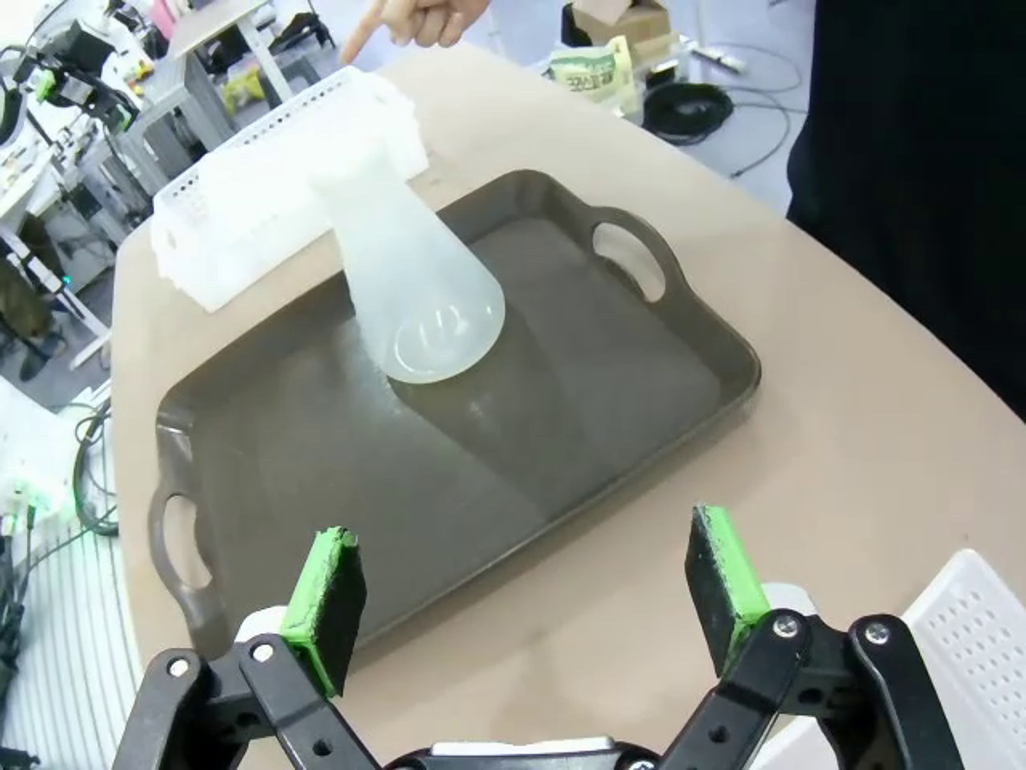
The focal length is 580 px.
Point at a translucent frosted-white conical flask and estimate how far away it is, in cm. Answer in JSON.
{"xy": [428, 303], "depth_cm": 34.8}
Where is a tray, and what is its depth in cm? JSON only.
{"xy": [286, 437], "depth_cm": 40.7}
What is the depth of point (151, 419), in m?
0.472
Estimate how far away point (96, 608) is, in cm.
54.8
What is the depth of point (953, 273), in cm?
32.1
